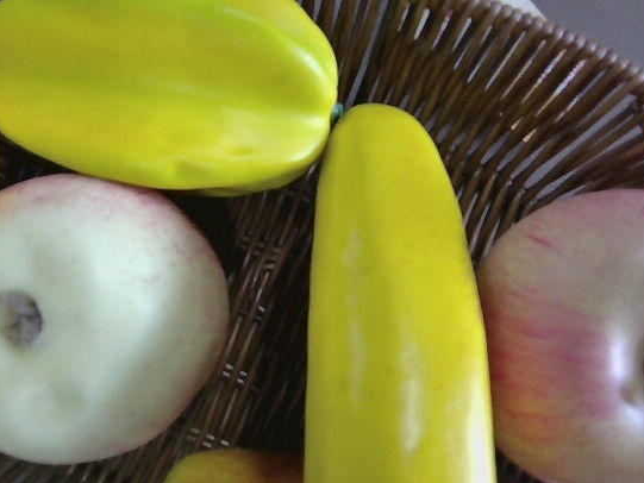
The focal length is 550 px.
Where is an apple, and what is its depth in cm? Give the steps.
Location: (73, 306)
Edges: (42, 462), (100, 180)
Size in pixels = sqrt((100 - 42)^2 + (462 - 180)^2) = 288 px
Physical size: about 7.5 cm
Depth = focal length * physical size / size in pixels = 550 * 7.5 / 288 = 14.3 cm
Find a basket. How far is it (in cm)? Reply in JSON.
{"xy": [538, 115], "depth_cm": 17.5}
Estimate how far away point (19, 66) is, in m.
0.146
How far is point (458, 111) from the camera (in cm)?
18.4
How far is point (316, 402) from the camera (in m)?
0.119
